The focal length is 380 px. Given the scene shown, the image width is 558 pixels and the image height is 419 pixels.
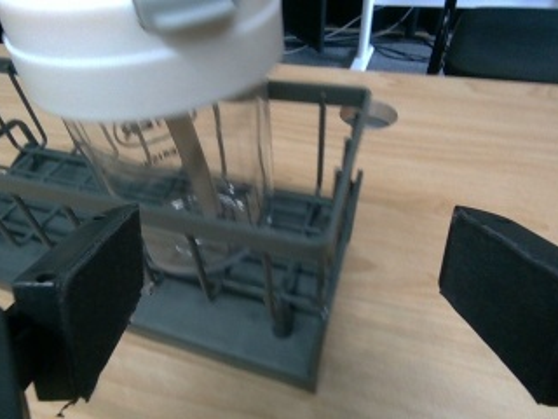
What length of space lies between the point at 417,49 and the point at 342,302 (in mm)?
2003

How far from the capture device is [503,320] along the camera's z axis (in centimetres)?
7.8

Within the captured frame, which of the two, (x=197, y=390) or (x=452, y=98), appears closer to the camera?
(x=197, y=390)

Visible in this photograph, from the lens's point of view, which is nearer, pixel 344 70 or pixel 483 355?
pixel 483 355

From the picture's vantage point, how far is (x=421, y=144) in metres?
0.309

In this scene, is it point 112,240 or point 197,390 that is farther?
point 197,390

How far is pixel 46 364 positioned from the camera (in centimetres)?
6.2

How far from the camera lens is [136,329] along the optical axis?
0.189m

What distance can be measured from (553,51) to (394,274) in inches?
29.62

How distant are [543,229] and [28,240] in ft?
1.035

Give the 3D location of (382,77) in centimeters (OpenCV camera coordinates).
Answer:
(10.4, -13.4, 39.2)

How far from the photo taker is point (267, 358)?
172mm

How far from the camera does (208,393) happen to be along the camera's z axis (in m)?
0.175

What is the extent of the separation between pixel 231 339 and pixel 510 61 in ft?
2.505

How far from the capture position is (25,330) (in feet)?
0.195

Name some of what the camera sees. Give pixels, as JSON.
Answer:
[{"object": "clear jar", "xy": [173, 184]}]

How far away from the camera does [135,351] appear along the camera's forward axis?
0.622ft

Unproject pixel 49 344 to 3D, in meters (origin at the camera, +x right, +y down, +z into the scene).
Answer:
(-0.039, 0.023, 0.061)
